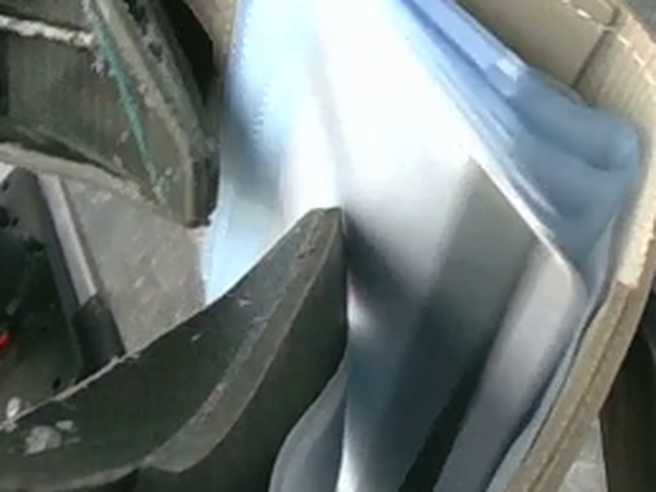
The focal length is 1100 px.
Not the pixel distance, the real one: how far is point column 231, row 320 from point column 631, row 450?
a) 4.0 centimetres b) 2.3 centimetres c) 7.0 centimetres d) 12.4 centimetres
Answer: a
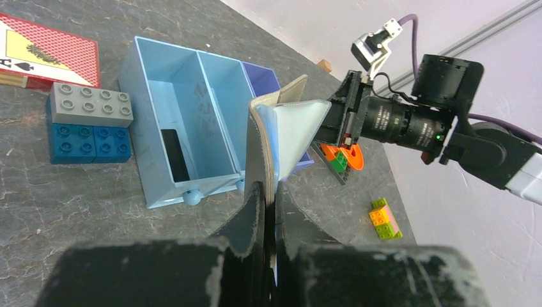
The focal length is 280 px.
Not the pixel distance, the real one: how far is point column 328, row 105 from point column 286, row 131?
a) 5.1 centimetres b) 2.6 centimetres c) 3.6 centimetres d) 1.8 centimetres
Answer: a
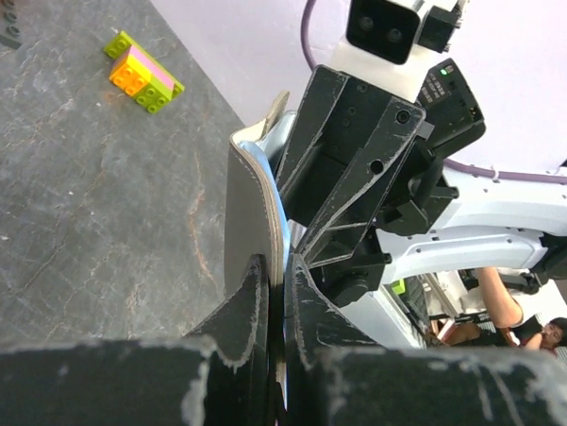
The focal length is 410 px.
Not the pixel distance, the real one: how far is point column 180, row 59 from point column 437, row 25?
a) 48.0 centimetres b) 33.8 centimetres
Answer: a
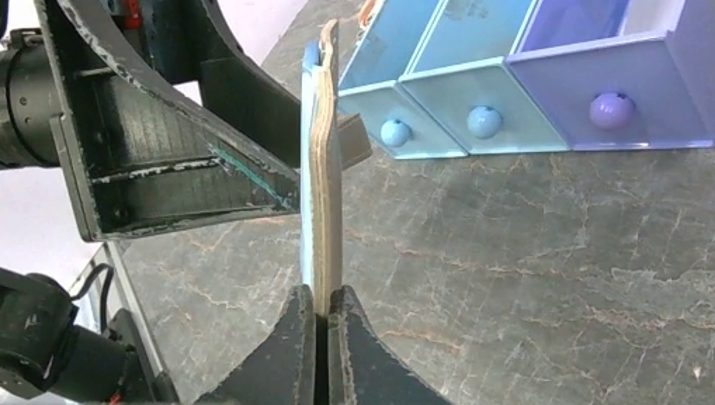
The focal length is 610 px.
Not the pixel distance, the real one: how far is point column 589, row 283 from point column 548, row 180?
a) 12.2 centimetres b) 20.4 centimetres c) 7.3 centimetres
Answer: c
